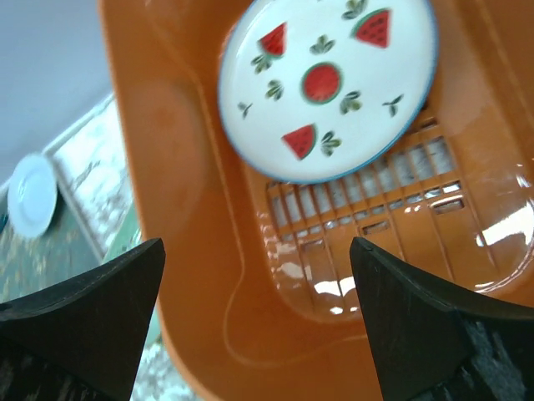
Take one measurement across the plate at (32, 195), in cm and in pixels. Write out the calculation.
True size ≈ 14.6 cm
Edges: (32, 154), (32, 237)
Apparent size = 237 − 154 = 83 px
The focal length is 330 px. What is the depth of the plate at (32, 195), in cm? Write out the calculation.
Distance from the camera = focal length × true size / apparent size = 330 × 14.6 / 83 = 58.0 cm
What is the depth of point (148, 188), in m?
0.249
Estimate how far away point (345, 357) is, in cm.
23.7
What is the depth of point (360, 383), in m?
0.197
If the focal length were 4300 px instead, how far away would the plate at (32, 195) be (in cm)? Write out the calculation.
Distance from the camera = focal length × true size / apparent size = 4300 × 14.6 / 83 = 756.4 cm
